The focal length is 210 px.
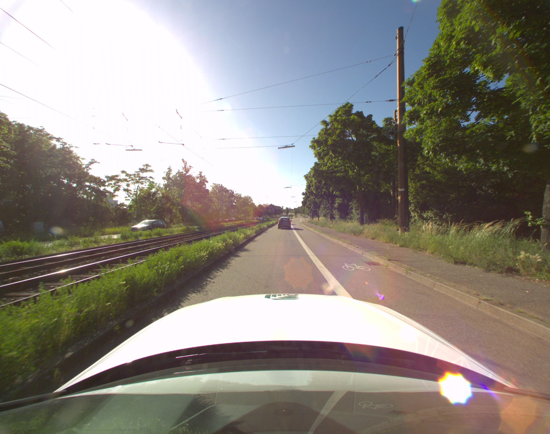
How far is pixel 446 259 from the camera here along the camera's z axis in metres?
6.01

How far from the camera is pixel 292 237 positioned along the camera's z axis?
15012mm

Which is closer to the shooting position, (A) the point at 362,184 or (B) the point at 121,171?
(A) the point at 362,184

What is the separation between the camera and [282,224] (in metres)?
25.5

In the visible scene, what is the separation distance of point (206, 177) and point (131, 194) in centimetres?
1920

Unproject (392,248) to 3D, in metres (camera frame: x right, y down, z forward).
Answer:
(4.72, 1.35, 8.54)

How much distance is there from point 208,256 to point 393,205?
33.7 ft

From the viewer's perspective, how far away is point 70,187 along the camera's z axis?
2542 centimetres

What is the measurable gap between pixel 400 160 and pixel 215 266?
418 inches

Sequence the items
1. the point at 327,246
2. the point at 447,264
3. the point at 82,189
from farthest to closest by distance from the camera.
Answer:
the point at 82,189 > the point at 327,246 > the point at 447,264

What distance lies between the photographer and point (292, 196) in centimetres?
6901

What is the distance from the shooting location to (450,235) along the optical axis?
7500 millimetres

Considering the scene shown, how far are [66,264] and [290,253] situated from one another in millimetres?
7475

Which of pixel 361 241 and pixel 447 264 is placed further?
pixel 361 241

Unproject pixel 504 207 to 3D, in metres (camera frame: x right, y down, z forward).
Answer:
(11.16, -0.41, 10.16)

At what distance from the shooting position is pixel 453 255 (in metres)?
6.23

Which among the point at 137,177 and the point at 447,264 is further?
the point at 137,177

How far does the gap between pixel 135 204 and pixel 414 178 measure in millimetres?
47363

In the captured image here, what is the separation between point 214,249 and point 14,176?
2357 cm

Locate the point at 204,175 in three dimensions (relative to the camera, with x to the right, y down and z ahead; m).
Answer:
(-13.80, -7.33, 37.96)

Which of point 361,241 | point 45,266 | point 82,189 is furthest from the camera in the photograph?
point 82,189

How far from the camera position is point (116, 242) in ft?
40.8

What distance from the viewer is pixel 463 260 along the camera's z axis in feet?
19.2
